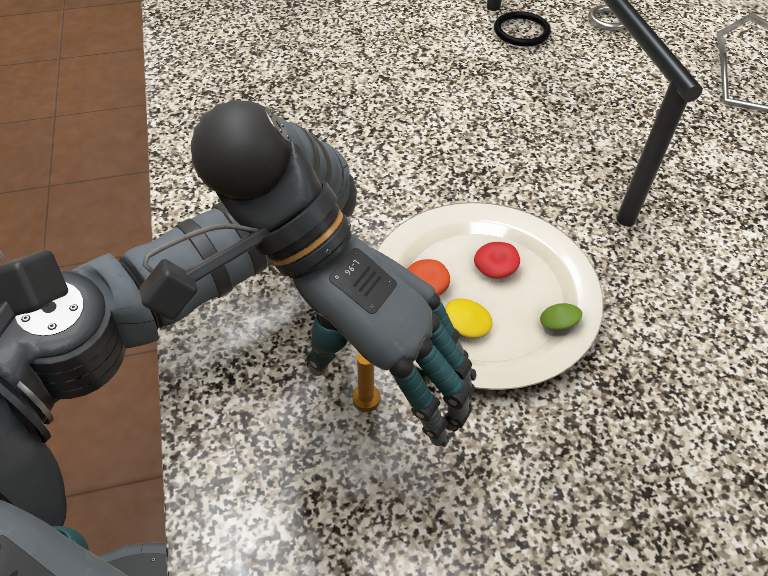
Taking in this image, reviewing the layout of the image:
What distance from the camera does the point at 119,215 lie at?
2.151 metres

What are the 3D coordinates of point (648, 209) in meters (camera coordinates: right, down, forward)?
(0.332, -0.098, 0.864)

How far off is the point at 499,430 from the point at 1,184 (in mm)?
2113

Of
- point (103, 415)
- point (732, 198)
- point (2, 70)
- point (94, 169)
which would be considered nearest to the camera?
point (732, 198)

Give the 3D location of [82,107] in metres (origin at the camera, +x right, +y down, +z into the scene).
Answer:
(-1.083, -0.648, 2.477)

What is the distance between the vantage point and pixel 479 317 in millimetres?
736

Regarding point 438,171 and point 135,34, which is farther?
point 135,34

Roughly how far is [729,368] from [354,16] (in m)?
0.783

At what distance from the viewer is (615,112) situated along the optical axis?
3.224ft

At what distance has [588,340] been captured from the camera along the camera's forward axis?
72.1cm

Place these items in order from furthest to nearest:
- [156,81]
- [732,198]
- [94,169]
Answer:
1. [94,169]
2. [156,81]
3. [732,198]

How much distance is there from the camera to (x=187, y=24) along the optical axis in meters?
1.108

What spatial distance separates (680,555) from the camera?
0.604m

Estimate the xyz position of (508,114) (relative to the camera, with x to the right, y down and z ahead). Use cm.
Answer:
(17.6, -24.6, 97.7)

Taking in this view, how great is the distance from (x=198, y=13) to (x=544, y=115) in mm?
589

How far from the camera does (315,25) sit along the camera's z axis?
1111 millimetres

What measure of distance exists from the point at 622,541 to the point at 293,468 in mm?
304

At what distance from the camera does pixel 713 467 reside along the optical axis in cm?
65.4

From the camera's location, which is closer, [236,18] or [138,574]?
[236,18]

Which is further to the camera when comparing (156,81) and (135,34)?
(135,34)

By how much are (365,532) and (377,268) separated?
10.52 inches

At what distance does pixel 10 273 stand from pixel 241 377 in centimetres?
42.5

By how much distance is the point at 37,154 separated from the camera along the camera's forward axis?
2320 mm
